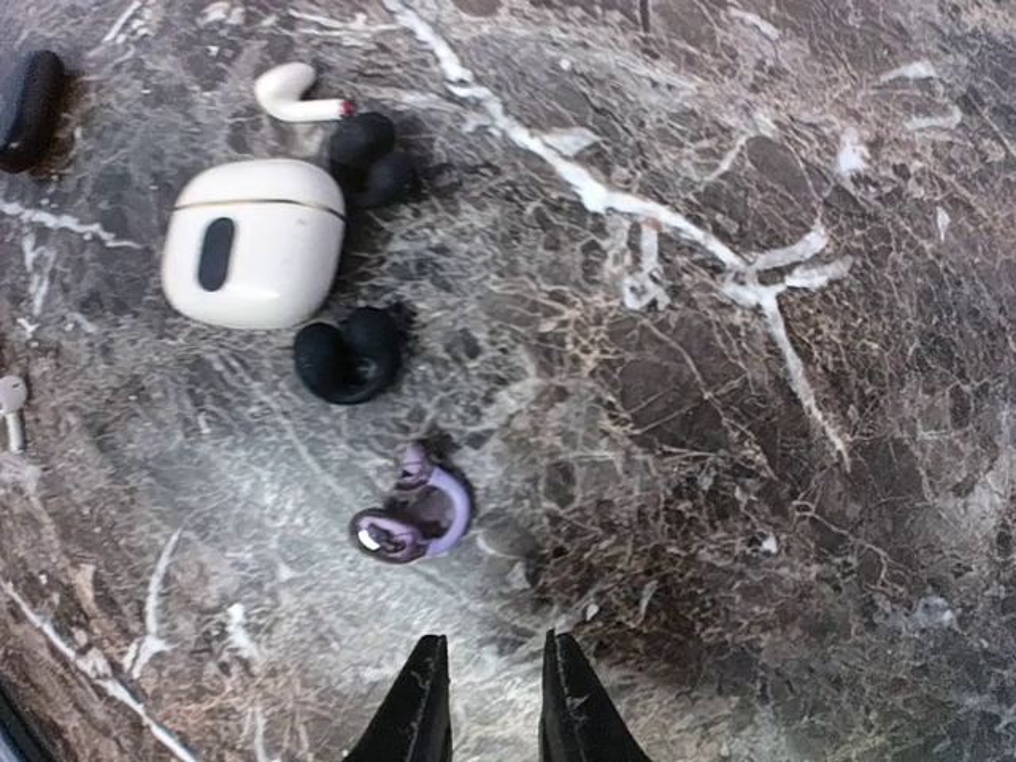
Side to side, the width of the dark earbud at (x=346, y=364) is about 26 millimeters.
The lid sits 119 millimeters from the camera.
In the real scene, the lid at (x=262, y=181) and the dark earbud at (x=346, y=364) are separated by 50 millimeters, point to point.
